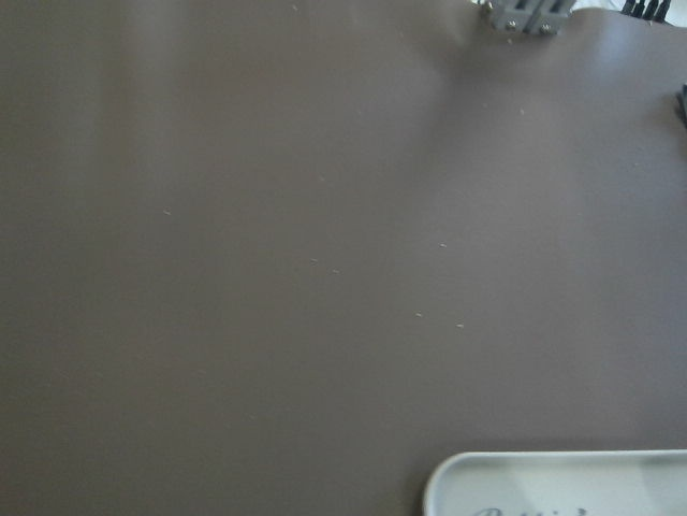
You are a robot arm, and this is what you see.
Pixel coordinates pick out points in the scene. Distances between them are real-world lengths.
The vector from the spot at (553, 392) to the spot at (62, 84) has a length of 413mm.
The vector from the spot at (567, 141) to the spot at (179, 126) has a length of 310mm.
The vector from the spot at (25, 117) to the spot at (492, 77) has a length of 361mm.
